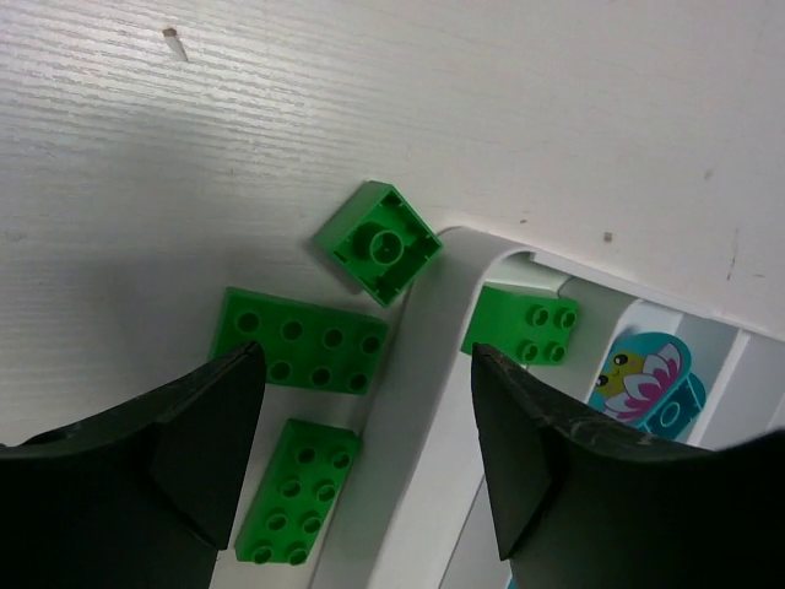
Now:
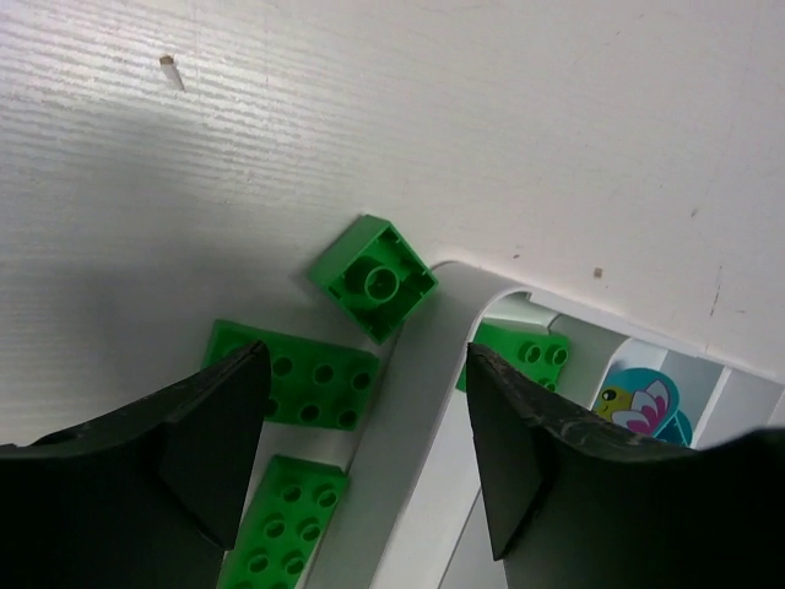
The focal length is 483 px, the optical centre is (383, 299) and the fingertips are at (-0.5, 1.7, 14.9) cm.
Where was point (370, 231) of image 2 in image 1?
[373, 196]
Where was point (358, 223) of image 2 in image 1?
[363, 189]
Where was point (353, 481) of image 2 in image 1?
[366, 444]
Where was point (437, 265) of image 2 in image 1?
[443, 231]
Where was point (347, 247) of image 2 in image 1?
[352, 212]
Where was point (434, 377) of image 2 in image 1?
[440, 338]
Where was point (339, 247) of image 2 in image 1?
[344, 213]
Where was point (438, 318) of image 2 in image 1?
[444, 281]
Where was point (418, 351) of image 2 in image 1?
[425, 314]
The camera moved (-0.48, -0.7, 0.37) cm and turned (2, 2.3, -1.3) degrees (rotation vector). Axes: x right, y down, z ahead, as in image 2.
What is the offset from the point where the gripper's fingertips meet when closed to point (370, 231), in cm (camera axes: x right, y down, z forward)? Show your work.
In image 1: (373, 196)
Lens distortion: small
Corrected for the turn = (373, 196) rotated by (-2, -2.3, 1.3) degrees = (356, 213)
Parallax in y = 213 - 231 = -18 px
Pixels from centre = 213 - 299 = -86 px
Depth = (focal length × move down - pixels from centre × move ahead) / parallax = (483 × (-0.7) - (-86) × 0.37) / (-18) = (-338.1 - (-31.82)) / (-18) = -306.28 / (-18) = 17.0 cm
Right of the camera = (x - centre x) × depth / focal length = (370 - 383) × 17.0 / 483 = -0.5 cm
Down from the camera = (y - centre y) × depth / focal length = (231 - 299) × 17.0 / 483 = -2.4 cm
Offset = (right, down, depth) - fingertips = (-0.5, -2.4, 17.0) - (-0.5, 1.7, 14.9) = (0.0, -4.1, 2.1) cm
If I closed now, would that point be between the fingertips? no
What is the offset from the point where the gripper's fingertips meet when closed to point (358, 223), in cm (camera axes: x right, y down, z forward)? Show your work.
In image 1: (363, 189)
Lens distortion: small, but the parallax is too slight for a reliable depth
Depth ≈ 17.1 cm
Right of the camera = (x - centre x) × depth / focal length = (358 - 383) × 17.1 / 483 = -0.9 cm
Down from the camera = (y - centre y) × depth / focal length = (223 - 299) × 17.1 / 483 = -2.7 cm
Offset = (right, down, depth) - fingertips = (-0.9, -2.7, 17.1) - (-0.5, 1.7, 14.9) = (-0.4, -4.4, 2.2) cm
If I closed now, would that point be between the fingertips? no
